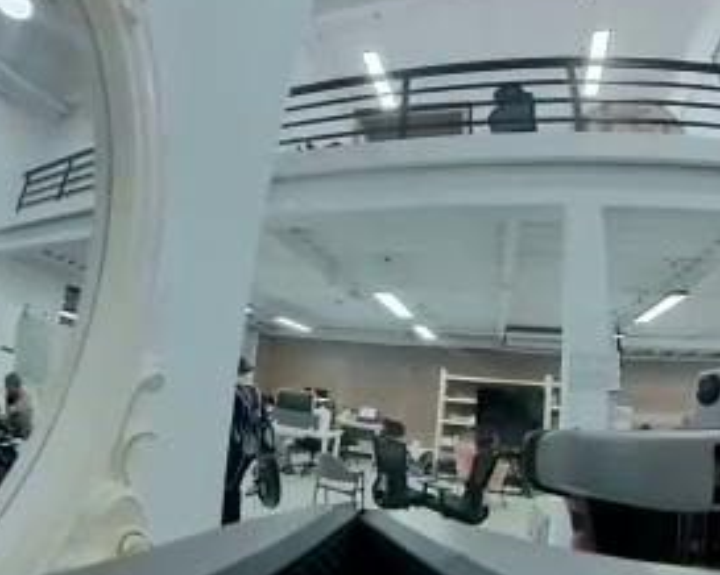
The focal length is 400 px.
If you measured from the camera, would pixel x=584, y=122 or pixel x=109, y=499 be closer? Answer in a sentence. That would be pixel x=109, y=499.
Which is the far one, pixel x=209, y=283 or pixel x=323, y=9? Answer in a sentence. I think pixel x=323, y=9.
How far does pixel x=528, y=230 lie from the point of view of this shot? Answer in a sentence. The camera is 296 centimeters from pixel x=528, y=230.
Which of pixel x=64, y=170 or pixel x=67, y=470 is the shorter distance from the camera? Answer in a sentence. I'd say pixel x=67, y=470.
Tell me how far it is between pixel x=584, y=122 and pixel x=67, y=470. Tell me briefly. ~327 centimeters
